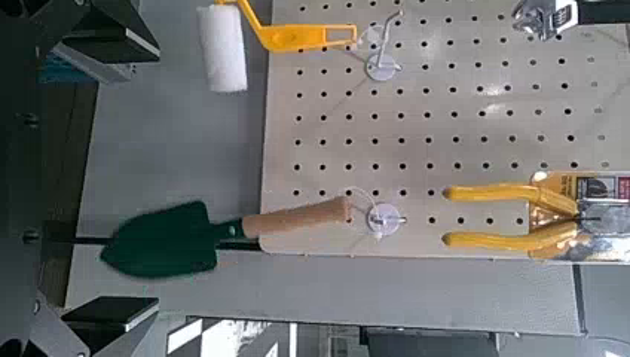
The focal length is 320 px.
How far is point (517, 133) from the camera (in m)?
0.339
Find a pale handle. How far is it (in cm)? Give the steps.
Location: (332, 211)
Edge pixels: (245, 229), (349, 207)
Size in pixels = √((349 - 245)² + (229 - 207)²) = 106 px
Physical size ≈ 8.4 cm
Depth = focal length × physical size / size in pixels = 320 × 8.4 / 106 = 25.4 cm
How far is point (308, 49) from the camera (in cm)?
38.6
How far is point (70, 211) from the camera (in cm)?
41.3
